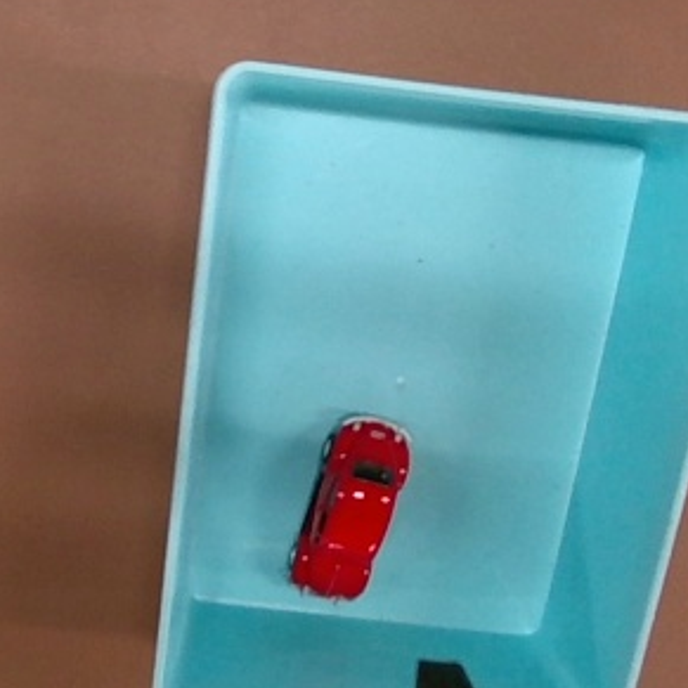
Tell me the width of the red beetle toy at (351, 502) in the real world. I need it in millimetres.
My estimate is 44 millimetres.
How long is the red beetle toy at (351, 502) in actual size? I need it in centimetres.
around 10.3 centimetres
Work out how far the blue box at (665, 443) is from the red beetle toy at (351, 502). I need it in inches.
I'd say 6.1 inches.
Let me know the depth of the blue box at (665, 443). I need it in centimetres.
Depth: 43.9 centimetres.
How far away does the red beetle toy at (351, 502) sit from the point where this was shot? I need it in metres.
Around 0.482 metres.
